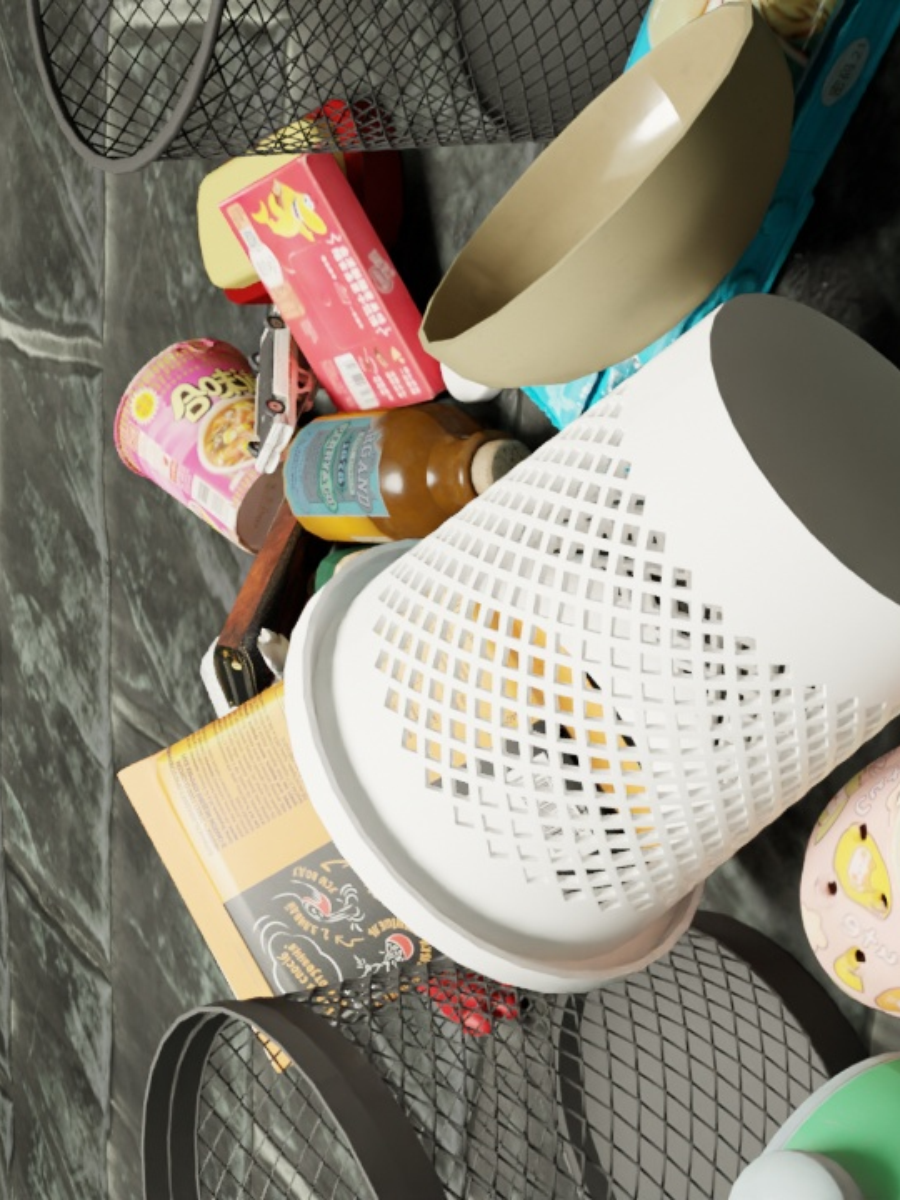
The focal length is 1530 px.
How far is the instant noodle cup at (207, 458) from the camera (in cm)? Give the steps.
Edge pixels: (121, 395), (280, 512)
Real span ≈ 11.5 cm
Span in the image = √((280 − 121)² + (512 − 395)²) = 197 px
Depth = focal length × real span ÷ span in the image = 1530 × 11.5 ÷ 197 = 89.3 cm
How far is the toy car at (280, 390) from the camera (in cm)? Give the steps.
Edge pixels: (275, 308), (270, 473)
Real span ≈ 9.0 cm
Span in the image = √((275 − 270)² + (473 − 308)²) = 165 px
Depth = focal length × real span ÷ span in the image = 1530 × 9.0 ÷ 165 = 83.5 cm
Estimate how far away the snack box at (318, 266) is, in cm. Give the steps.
Edge pixels: (275, 170), (410, 406)
Real span ≈ 13.8 cm
Span in the image = √((410 − 275)² + (406 − 170)²) = 272 px
Depth = focal length × real span ÷ span in the image = 1530 × 13.8 ÷ 272 = 77.6 cm
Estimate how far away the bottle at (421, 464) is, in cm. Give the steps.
Edge pixels: (282, 483), (528, 453)
Real span ≈ 12.0 cm
Span in the image = √((528 − 282)² + (483 − 453)²) = 248 px
Depth = focal length × real span ÷ span in the image = 1530 × 12.0 ÷ 248 = 74.0 cm
